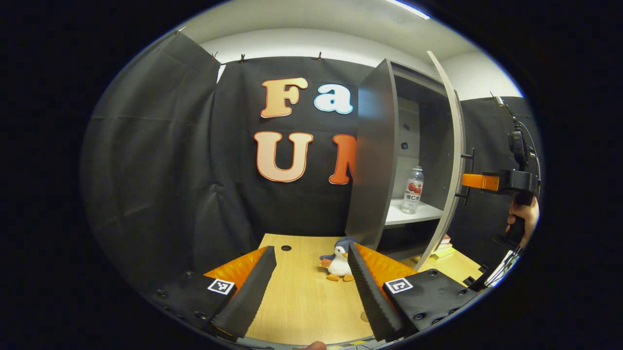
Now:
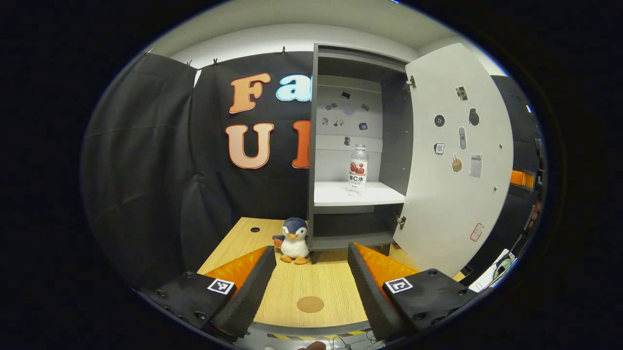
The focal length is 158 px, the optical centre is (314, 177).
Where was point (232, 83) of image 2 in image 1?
[265, 84]
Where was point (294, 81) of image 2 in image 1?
[333, 91]
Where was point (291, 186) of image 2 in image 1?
[327, 203]
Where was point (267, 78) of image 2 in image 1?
[305, 84]
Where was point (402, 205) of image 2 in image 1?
[438, 220]
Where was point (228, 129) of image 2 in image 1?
[257, 135]
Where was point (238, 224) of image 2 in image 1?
[264, 242]
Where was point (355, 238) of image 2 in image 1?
[401, 252]
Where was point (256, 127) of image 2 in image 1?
[292, 136]
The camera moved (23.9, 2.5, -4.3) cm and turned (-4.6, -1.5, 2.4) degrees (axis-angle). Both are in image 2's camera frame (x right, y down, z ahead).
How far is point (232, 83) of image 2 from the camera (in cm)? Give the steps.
Match in image 1: (265, 84)
Lens distortion: too large to triangulate
Depth ≈ 79.5 cm
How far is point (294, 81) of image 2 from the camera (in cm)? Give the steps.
Match in image 1: (333, 91)
Lens distortion: too large to triangulate
Depth ≈ 83.4 cm
